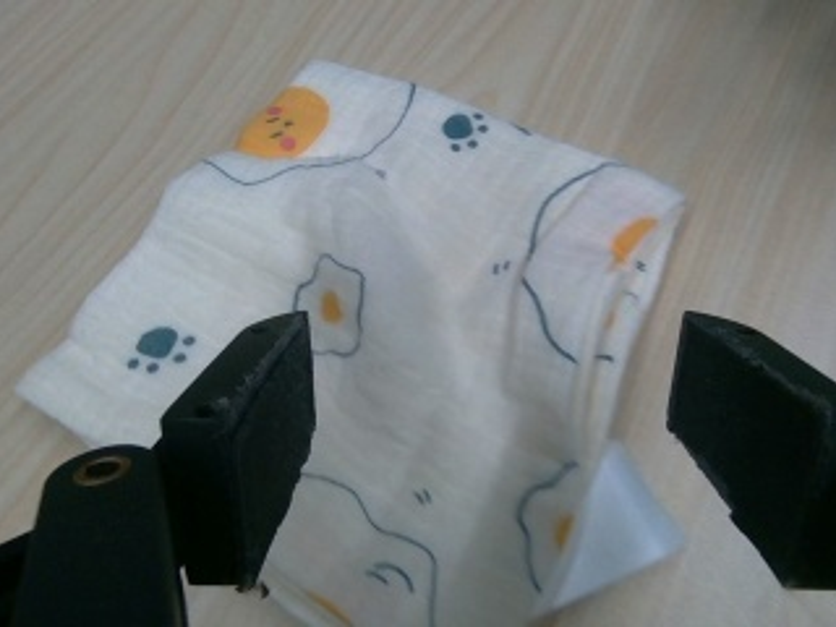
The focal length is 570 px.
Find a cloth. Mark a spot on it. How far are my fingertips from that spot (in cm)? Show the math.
Where the fingertips would meet: at (492, 351), depth ≈ 11.4 cm
Cloth: at (461, 241), depth ≈ 16.9 cm
Ahead = object depth − fingertip depth = 16.9 − 11.4 = 5.5 cm
Right of the fingertips ≈ -0.5 cm
Down from the fingertips ≈ -2.9 cm
Straight-line distance = √(ahead² + right² + down²) = √(5.5² + (-0.5)² + (-2.9)²) = 6.2 cm
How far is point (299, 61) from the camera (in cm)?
22.2
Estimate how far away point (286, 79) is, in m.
0.218
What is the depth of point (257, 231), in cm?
16.6
